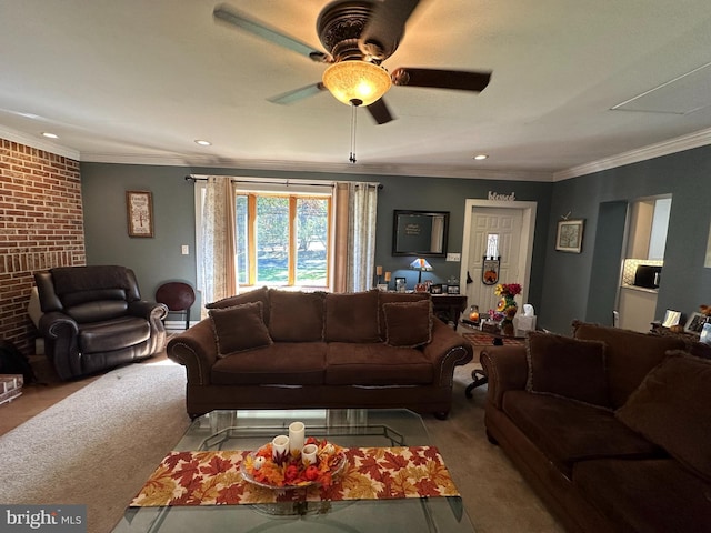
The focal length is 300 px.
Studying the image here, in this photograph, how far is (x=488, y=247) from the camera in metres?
4.84

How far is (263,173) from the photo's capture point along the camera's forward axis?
14.5 feet

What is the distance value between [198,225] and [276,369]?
2.97 m

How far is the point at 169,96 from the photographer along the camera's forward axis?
2252 millimetres

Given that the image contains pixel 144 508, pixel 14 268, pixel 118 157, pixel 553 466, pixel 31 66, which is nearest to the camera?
pixel 144 508

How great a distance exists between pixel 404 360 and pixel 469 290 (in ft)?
9.31

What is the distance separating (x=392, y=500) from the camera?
129 cm

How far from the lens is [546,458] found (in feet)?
5.22

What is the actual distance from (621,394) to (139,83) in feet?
12.1

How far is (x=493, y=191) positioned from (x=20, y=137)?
5.93m

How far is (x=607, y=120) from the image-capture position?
2469 millimetres

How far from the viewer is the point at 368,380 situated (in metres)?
2.34

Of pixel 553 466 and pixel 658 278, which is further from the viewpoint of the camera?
pixel 658 278

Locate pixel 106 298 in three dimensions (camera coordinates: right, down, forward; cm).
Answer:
(-290, 37, 352)

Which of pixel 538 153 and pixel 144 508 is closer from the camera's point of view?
pixel 144 508

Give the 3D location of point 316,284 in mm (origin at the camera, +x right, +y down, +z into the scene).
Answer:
(-633, 294, 4859)

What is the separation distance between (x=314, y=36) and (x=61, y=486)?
2.80 m

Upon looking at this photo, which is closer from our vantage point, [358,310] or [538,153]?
[358,310]

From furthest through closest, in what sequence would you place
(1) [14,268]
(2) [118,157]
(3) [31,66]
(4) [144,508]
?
(2) [118,157], (1) [14,268], (3) [31,66], (4) [144,508]

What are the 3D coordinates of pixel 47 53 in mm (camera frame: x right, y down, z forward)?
(-1779, -1228, 1746)

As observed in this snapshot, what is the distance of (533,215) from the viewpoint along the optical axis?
468 centimetres

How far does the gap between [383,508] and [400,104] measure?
250 cm

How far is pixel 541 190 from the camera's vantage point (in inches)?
184
